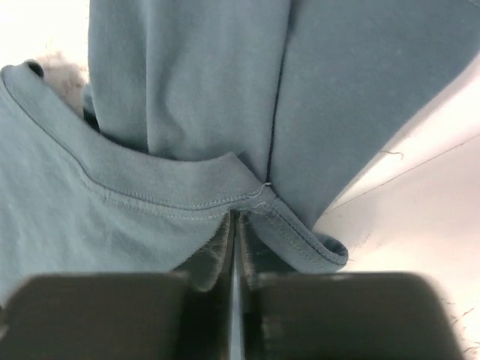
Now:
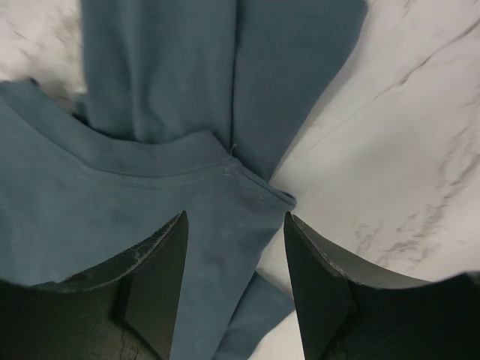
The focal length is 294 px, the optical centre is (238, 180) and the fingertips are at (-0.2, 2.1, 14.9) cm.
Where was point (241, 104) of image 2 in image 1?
[287, 119]
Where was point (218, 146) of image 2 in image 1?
[248, 176]
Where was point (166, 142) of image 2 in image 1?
[183, 159]
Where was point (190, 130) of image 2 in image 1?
[215, 144]
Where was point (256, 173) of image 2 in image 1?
[298, 214]
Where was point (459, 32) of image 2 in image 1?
out of view
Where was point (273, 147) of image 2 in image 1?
[326, 182]
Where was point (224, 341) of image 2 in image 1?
out of view
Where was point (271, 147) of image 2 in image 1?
[324, 181]
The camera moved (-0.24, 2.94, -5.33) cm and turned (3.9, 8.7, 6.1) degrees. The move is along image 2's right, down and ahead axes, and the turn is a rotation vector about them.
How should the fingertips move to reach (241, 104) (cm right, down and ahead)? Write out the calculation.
Same point in image 1: (287, 119)
Lens distortion: small
Without the rotation = (287, 119) rotated by (-3.9, -8.7, -6.1) degrees = (236, 138)
Parallax in y = 138 - 104 = 34 px
Pixels from centre = 138 - 180 = -42 px
Depth = (focal length · move down - pixels from centre · move ahead) / parallax = (294 · 2.94 - (-42) · (-5.33)) / 34 = (864.36 - 223.86) / 34 = 640.5 / 34 = 18.8 cm
Right of the camera = (x - centre x) · depth / focal length = (241 - 238) · 18.8 / 294 = 0.2 cm
Down from the camera = (y - centre y) · depth / focal length = (104 - 180) · 18.8 / 294 = -4.9 cm
Offset = (right, down, depth) - fingertips = (0.2, -4.9, 18.8) - (-0.2, 2.1, 14.9) = (0.4, -7.0, 3.9) cm
Between the fingers? no
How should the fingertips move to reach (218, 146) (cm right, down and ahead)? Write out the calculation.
Same point in image 1: (248, 176)
Lens distortion: small
Without the rotation = (248, 176) rotated by (-3.9, -8.7, -6.1) degrees = (204, 197)
Parallax in y = 197 - 146 = 51 px
Pixels from centre = 197 - 180 = 17 px
Depth = (focal length · move down - pixels from centre · move ahead) / parallax = (294 · 2.94 - 17 · (-5.33)) / 51 = (864.36 - (-90.61)) / 51 = 954.97 / 51 = 18.7 cm
Right of the camera = (x - centre x) · depth / focal length = (218 - 238) · 18.7 / 294 = -1.3 cm
Down from the camera = (y - centre y) · depth / focal length = (146 - 180) · 18.7 / 294 = -2.2 cm
Offset = (right, down, depth) - fingertips = (-1.3, -2.2, 18.7) - (-0.2, 2.1, 14.9) = (-1.1, -4.3, 3.8) cm
Between the fingers? no
